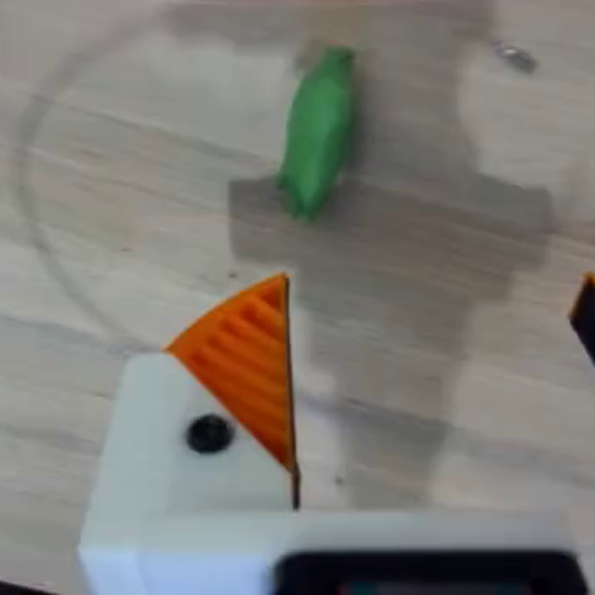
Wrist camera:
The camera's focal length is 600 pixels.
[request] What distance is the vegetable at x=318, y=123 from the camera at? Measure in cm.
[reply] It's about 32 centimetres away.
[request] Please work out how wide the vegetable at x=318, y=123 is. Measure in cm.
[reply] Around 4 centimetres across.
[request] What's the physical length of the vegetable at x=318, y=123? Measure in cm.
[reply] Approximately 10 centimetres.
